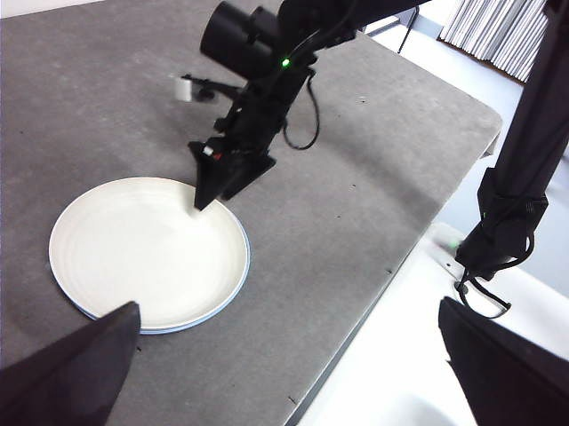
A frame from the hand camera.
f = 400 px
Distance of the white plate at (133,240) from the gripper fingertips in cm? 40.1 cm
